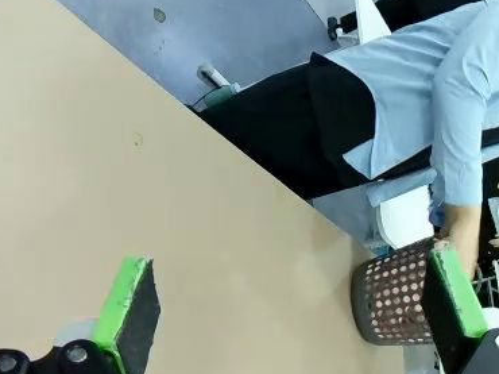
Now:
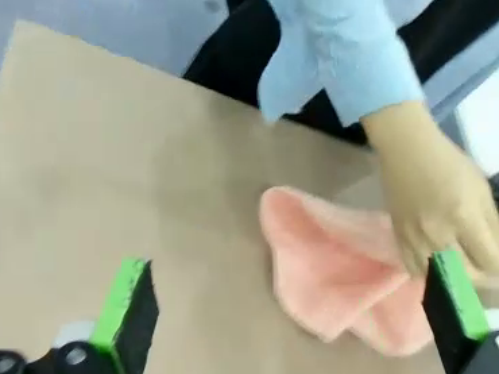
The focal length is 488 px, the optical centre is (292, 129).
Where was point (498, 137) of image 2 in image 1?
[409, 210]
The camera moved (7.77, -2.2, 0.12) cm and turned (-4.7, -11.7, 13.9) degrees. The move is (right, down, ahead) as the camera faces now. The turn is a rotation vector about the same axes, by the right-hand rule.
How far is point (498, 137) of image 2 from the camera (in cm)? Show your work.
Match in image 1: (409, 210)
Lens distortion: too large to triangulate
Depth ≈ 148.5 cm
